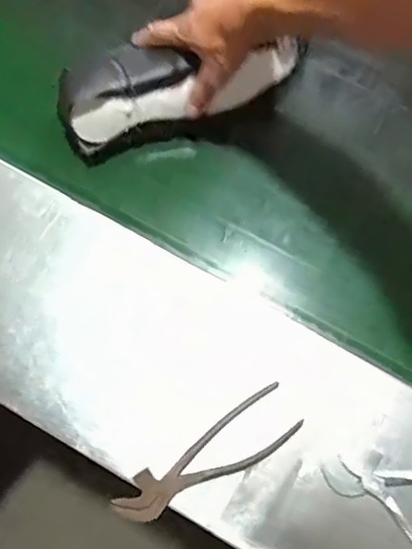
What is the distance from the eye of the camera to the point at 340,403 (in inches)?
21.72

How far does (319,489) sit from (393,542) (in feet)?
0.273

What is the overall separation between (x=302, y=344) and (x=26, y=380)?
28.3cm

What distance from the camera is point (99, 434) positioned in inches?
22.24

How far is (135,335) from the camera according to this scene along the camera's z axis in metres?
0.602

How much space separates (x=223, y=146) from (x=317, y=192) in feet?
0.412

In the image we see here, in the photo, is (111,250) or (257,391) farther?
(111,250)

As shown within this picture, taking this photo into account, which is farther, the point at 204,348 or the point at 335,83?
the point at 335,83

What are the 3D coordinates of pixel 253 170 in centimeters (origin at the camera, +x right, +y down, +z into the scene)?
(5.5, -11.9, 65.9)

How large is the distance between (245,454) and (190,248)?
0.236 metres

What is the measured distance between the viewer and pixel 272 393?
560 millimetres

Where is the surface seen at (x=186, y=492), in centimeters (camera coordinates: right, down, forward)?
(-1.9, 20.9, 53.4)

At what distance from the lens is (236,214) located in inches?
25.32

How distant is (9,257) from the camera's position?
0.624m

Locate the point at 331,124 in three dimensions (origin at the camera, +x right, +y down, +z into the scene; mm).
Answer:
(150, -178, 680)

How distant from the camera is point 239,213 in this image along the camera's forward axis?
64.4 cm

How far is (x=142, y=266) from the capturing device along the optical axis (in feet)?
2.026

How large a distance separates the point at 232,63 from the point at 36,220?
26.7 cm

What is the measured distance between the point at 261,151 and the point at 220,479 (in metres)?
0.381

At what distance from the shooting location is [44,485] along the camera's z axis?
4.282ft

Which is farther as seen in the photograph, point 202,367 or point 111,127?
point 111,127
